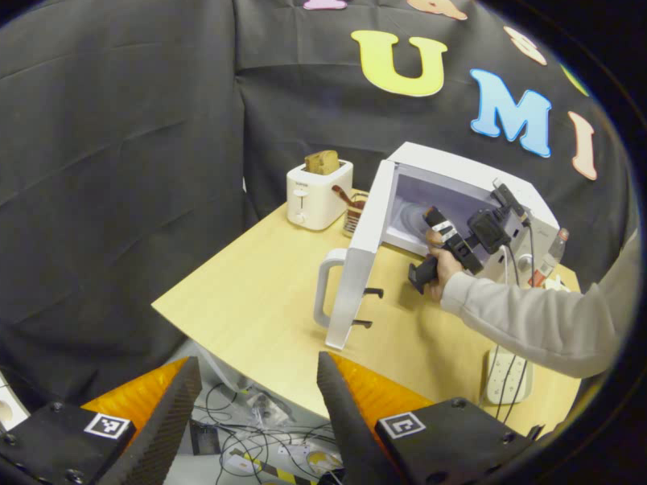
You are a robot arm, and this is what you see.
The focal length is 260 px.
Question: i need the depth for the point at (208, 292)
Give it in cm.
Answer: 53.1

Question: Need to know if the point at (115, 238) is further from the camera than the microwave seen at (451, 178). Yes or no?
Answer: Yes

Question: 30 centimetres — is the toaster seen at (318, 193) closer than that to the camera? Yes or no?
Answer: No

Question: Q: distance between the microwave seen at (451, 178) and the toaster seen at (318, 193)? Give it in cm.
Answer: 35.7

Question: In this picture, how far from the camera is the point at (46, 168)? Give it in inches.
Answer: 13.0

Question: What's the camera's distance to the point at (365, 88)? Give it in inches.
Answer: 31.1

